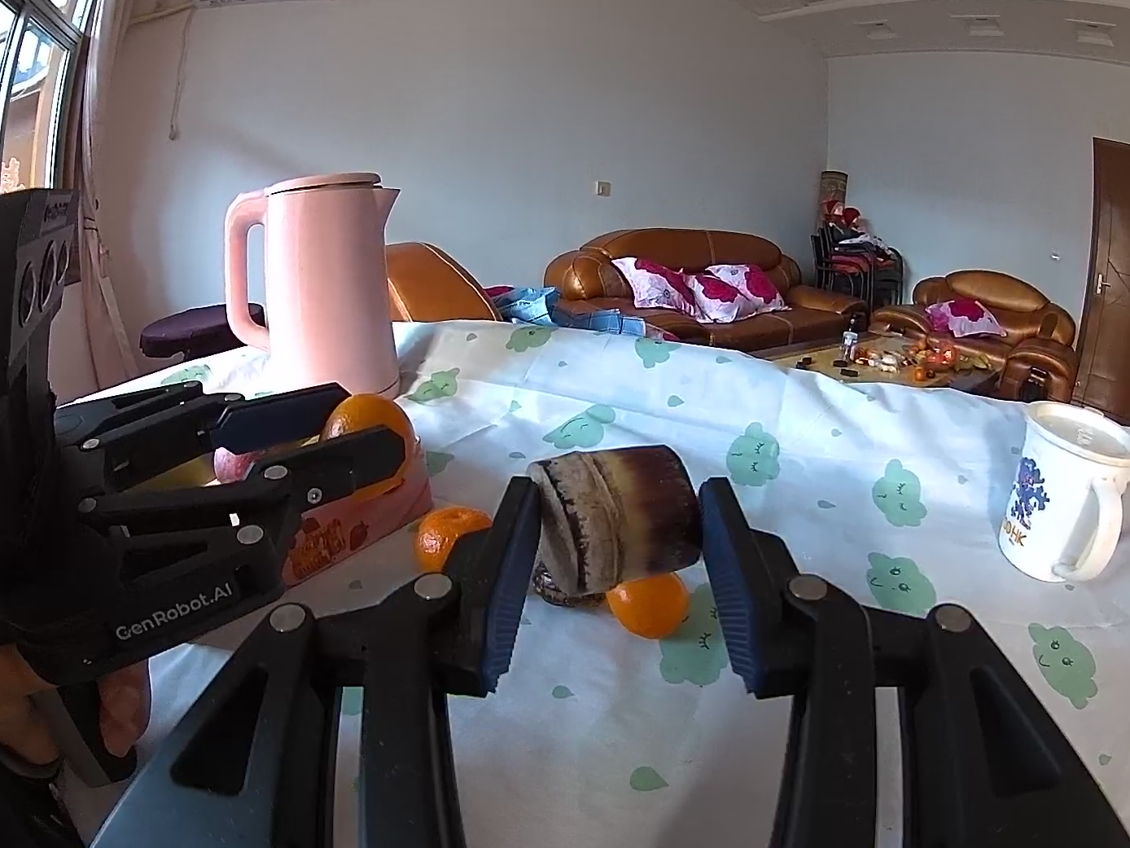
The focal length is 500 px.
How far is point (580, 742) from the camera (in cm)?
15.1
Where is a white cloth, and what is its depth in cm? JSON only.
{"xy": [611, 743], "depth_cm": 15.1}
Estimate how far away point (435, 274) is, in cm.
144.6
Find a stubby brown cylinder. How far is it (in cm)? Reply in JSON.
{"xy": [620, 515], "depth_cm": 10.9}
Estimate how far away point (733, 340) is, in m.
2.515
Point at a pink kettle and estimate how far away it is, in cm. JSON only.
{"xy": [326, 280], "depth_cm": 40.0}
